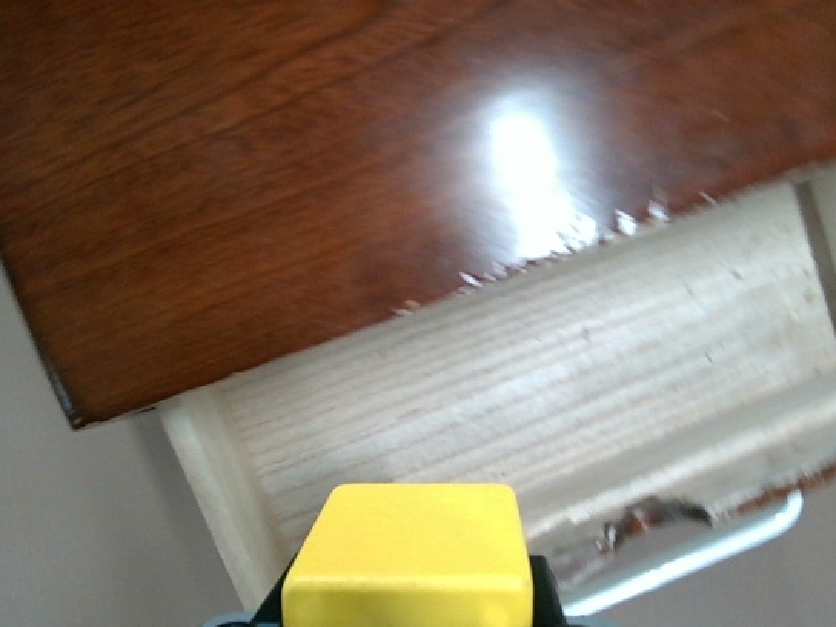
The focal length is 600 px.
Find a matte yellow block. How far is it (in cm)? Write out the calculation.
Position in the image: (406, 595)
Endpoints: (283, 610), (530, 610)
Size in pixels = 530 − 283 = 247 px
Real size ≈ 4.9 cm
Depth = focal length × real size ÷ size in pixels = 600 × 4.9 ÷ 247 = 11.9 cm
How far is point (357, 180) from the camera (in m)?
0.192
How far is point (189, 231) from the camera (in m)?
0.187
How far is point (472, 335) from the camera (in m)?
0.284
